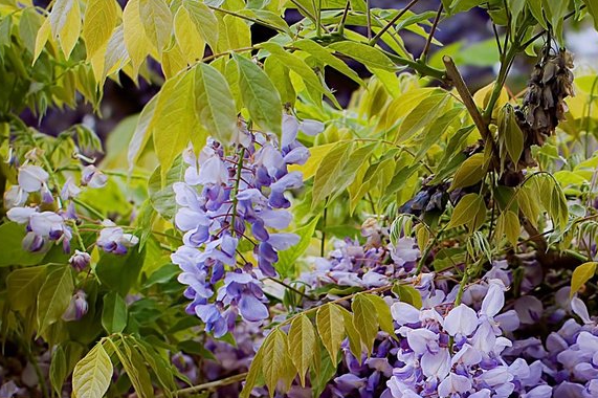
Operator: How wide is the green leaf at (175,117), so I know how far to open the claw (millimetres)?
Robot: About 19 millimetres, judging by the image.
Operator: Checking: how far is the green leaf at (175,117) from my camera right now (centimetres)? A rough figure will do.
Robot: Somewhere near 80 centimetres.
